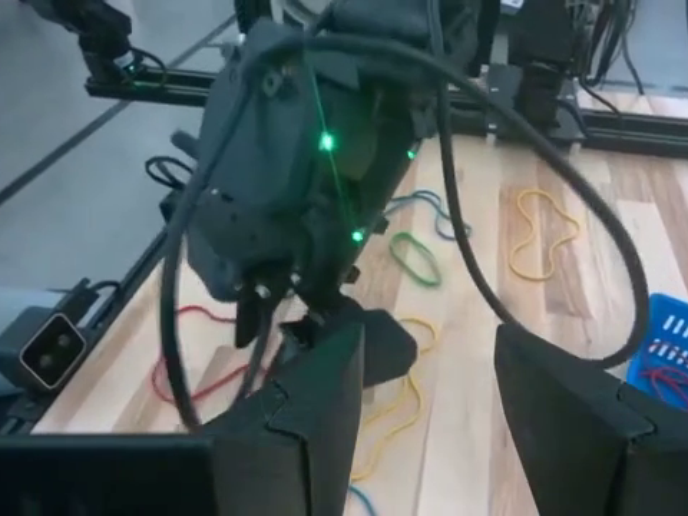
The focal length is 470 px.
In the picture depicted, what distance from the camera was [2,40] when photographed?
3.158 metres

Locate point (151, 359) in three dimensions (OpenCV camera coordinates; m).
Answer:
(-0.152, 0.080, 0.384)

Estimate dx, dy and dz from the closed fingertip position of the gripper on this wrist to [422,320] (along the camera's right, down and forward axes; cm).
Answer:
(4.7, 3.4, 28.8)

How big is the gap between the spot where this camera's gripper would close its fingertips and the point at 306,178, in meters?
0.134

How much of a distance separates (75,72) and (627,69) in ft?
10.645

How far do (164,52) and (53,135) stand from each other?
0.939m

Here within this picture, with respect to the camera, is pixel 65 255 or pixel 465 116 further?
pixel 65 255

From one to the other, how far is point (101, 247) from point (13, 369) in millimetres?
1536

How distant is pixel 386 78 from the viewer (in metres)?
0.226

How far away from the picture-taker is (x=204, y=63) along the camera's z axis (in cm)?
278.5

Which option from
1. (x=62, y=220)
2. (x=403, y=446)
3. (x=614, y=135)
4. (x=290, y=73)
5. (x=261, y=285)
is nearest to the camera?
(x=290, y=73)

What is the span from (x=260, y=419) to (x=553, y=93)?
0.606m

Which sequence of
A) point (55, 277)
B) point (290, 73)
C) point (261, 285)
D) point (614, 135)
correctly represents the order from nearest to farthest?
point (290, 73)
point (261, 285)
point (614, 135)
point (55, 277)

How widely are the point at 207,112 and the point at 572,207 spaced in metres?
0.415

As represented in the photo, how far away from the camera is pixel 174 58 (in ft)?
9.358

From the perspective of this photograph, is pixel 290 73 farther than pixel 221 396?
No

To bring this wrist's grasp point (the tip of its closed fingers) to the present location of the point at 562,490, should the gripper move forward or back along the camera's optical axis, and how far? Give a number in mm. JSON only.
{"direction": "back", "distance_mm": 35}

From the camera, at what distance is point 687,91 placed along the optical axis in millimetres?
2422

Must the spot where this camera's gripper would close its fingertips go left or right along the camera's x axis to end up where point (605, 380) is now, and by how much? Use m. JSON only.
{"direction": "right", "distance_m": 0.022}

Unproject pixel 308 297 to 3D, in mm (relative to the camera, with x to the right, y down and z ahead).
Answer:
(-20, 24, 283)

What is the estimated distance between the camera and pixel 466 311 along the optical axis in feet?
1.312

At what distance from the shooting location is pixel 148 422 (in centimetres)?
34.6

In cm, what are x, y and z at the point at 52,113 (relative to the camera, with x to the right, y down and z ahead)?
(-144.8, -71.9, 245.7)

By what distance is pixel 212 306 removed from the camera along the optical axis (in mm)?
420

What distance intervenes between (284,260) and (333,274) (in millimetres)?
34

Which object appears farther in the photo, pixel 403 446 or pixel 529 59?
pixel 529 59

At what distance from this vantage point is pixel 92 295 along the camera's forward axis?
15.82 inches
